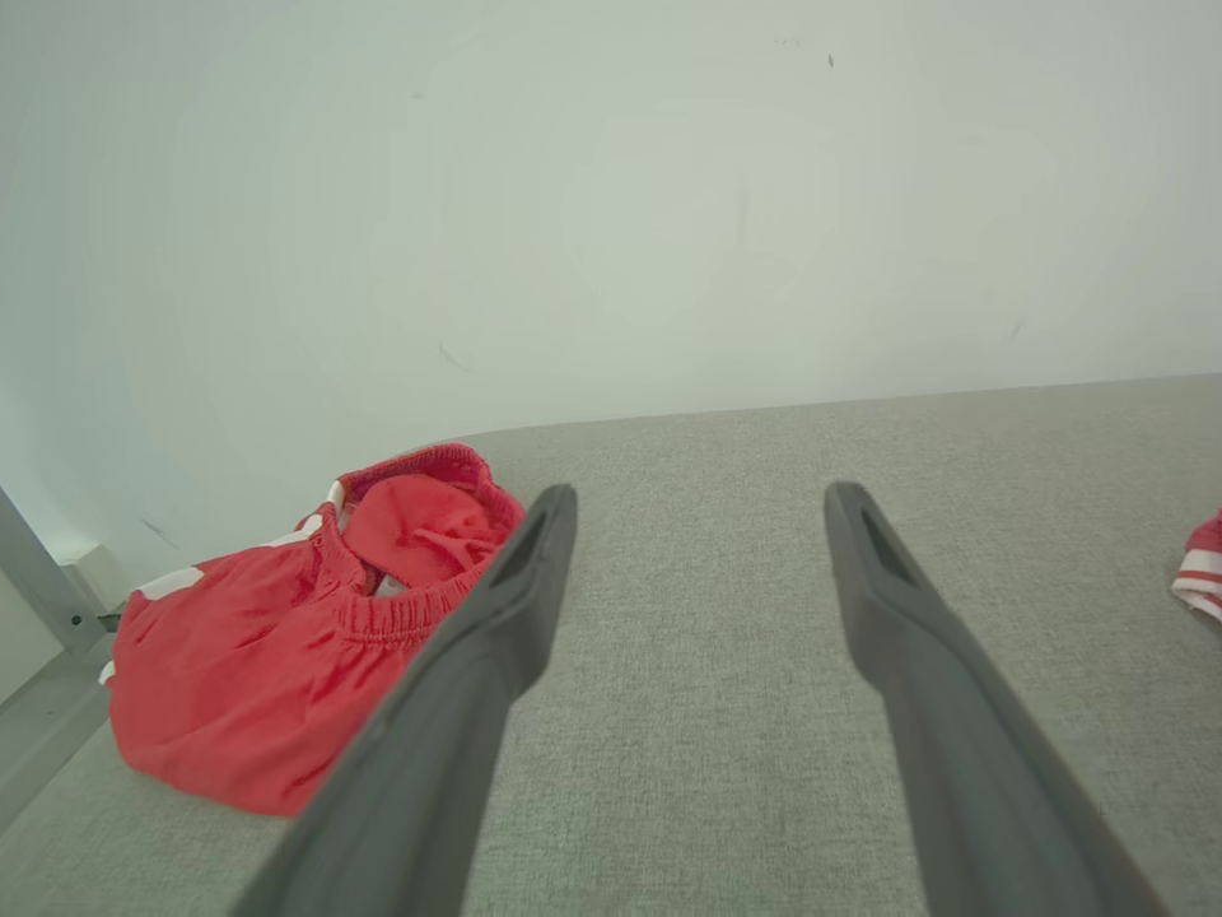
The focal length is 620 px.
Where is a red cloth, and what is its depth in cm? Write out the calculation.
Location: (265, 651)
Edge pixels: (158, 777), (405, 456)
Size in pixels = √((405 - 158)² + (777 - 456)²) = 405 px
True size ≈ 19.2 cm
Depth = focal length × true size / size in pixels = 620 × 19.2 / 405 = 29.4 cm
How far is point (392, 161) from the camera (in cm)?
56.5
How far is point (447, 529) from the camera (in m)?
0.340
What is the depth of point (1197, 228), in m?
0.552
